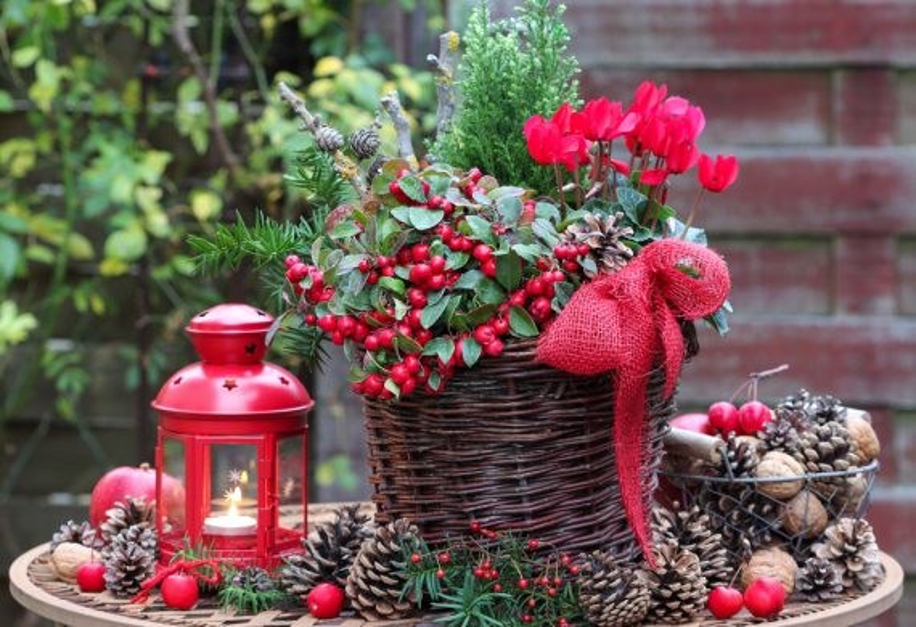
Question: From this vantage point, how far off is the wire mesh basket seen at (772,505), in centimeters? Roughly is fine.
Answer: About 180 centimeters

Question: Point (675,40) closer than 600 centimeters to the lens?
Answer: Yes

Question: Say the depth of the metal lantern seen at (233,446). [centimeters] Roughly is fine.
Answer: About 185 centimeters

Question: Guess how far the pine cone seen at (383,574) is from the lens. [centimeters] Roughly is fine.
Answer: About 169 centimeters

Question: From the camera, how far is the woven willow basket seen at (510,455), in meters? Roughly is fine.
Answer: About 1.67 meters

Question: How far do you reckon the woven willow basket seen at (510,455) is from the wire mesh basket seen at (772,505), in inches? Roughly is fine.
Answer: About 10 inches

